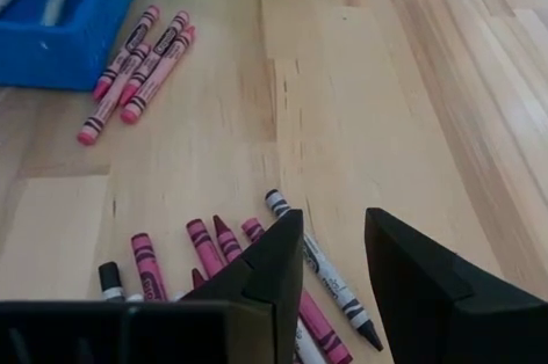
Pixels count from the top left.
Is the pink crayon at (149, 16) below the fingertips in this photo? no
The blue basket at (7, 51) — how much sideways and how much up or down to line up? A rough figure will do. 7 inches to the left, 2 inches up
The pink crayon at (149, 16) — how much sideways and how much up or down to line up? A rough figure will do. 5 inches to the left, 2 inches up
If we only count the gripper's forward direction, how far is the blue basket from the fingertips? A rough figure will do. 4 inches
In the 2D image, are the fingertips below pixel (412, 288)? no
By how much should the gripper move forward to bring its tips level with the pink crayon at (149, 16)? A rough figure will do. 7 inches
